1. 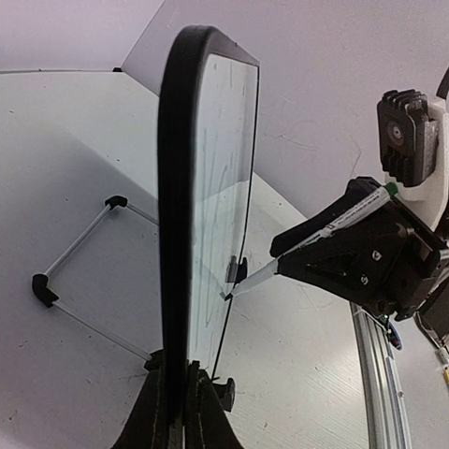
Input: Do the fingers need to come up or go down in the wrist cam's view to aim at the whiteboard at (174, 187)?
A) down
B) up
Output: B
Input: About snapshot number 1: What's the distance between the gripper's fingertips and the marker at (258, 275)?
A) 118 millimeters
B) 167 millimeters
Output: A
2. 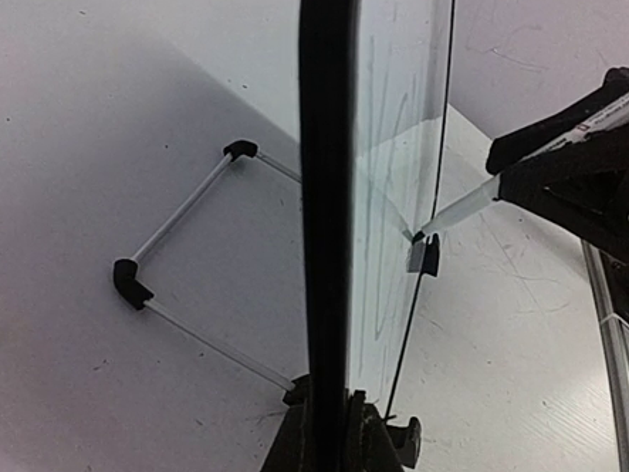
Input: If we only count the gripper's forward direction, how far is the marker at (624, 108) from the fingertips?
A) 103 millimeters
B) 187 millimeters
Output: A
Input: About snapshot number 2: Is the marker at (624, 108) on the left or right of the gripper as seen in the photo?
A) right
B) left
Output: A
